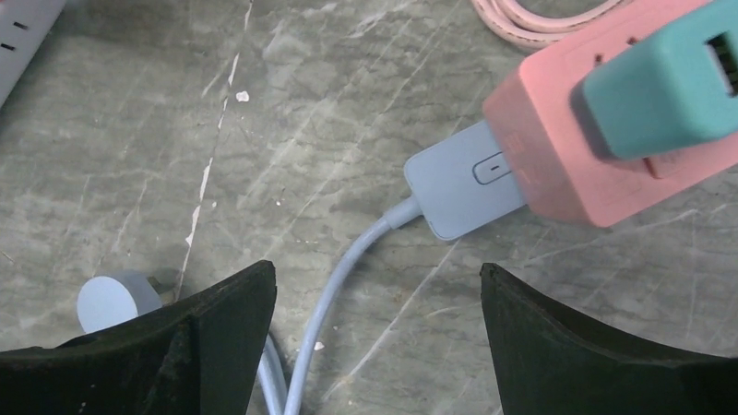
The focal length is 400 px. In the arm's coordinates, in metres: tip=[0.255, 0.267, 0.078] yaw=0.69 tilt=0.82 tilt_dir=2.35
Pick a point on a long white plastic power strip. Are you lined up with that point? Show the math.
Long white plastic power strip: pixel (21, 25)
Where the gripper would land if lowered vertically: (394, 246)
Error right in the image ≈ -0.189 m
Error up in the image ≈ 0.116 m
Image right, in the arm's axes = (cos(yaw), sin(yaw)) = (cos(0.69), sin(0.69)) = (0.771, 0.637)
Image up, in the arm's axes = (-sin(yaw), cos(yaw)) = (-0.637, 0.771)
Move = error right × image right + error up × image up = -0.189 × (0.771, 0.637) + 0.116 × (-0.637, 0.771) = (-0.220, -0.031) m
New position = tip + move = (0.255, 0.267) + (-0.220, -0.031) = (0.035, 0.236) m
Distance to move = √((-0.220)² + (-0.031)²) = 0.222 m
Lined up (within 0.02 m)? 0.222 ≥ 0.02, so no
